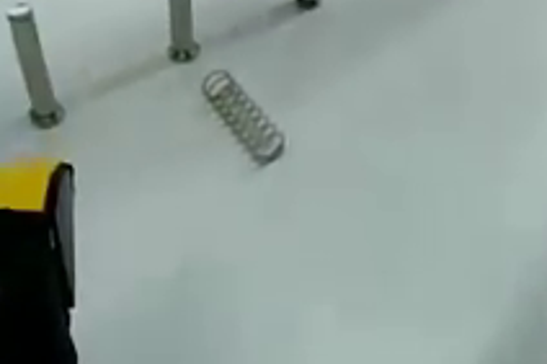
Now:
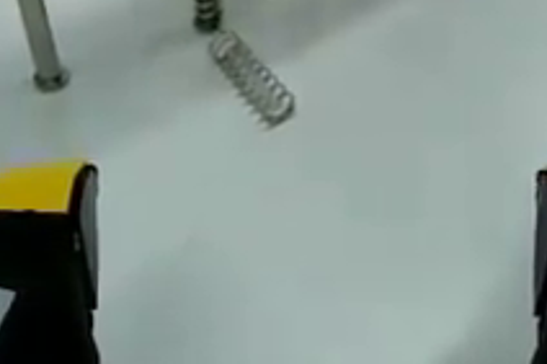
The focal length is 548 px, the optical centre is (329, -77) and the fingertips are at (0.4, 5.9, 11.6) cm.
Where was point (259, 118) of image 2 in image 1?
[250, 157]
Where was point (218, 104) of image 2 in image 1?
[210, 143]
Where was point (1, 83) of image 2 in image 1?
out of view
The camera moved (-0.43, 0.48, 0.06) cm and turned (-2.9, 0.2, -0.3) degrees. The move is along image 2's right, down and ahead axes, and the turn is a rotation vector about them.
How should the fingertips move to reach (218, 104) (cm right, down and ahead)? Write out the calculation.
Same point in image 1: (210, 143)
Lens distortion: too large to triangulate
Depth ≈ 21.6 cm
Right of the camera ≈ -4.6 cm
Down from the camera ≈ 7.5 cm
Offset = (right, down, depth) - fingertips = (-4.6, 7.5, 21.6) - (0.4, 5.9, 11.6) = (-5.0, 1.6, 10.0) cm
Would the fingertips close on that exact spot? no
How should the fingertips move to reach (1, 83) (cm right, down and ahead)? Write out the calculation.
Same point in image 1: out of view, so can't triangulate
Depth ≈ 20.9 cm
Right of the camera ≈ -14.9 cm
Down from the camera ≈ 7.3 cm
Offset = (right, down, depth) - fingertips = (-14.9, 7.3, 20.9) - (0.4, 5.9, 11.6) = (-15.3, 1.4, 9.3) cm
Would the fingertips close on that exact spot? no
